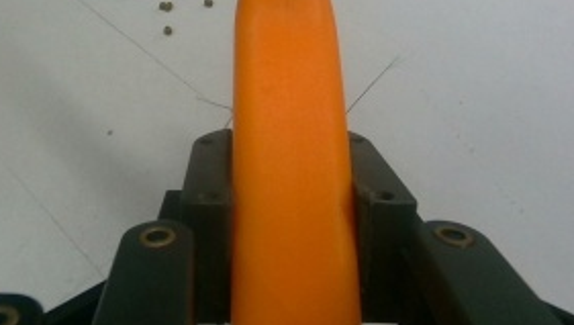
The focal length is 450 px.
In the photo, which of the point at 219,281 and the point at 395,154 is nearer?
the point at 219,281

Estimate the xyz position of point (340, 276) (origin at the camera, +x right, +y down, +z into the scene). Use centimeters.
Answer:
(0.9, 1.9, 7.7)

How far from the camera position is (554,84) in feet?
0.86

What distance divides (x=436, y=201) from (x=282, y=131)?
145 millimetres

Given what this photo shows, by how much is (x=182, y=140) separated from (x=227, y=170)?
0.13m

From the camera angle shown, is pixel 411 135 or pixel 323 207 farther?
pixel 411 135

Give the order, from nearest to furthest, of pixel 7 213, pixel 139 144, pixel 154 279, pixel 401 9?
pixel 154 279 → pixel 7 213 → pixel 139 144 → pixel 401 9

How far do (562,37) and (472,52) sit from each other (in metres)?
0.06

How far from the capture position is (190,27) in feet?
0.82

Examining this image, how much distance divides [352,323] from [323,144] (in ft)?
0.10

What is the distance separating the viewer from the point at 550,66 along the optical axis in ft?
0.89

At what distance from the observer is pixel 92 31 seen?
0.24 meters

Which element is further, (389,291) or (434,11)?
(434,11)

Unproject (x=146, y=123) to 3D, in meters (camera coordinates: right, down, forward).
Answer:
(-0.070, -0.019, 0.213)

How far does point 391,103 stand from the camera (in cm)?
24.0

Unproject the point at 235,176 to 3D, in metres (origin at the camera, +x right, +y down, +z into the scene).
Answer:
(-0.010, 0.003, 0.085)

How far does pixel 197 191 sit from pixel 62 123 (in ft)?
0.52

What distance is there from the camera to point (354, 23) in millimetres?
270

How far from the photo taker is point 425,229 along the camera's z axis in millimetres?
76

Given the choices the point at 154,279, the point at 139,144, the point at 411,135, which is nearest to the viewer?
the point at 154,279

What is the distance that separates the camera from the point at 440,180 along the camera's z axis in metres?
0.22

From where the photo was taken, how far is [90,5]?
250 mm
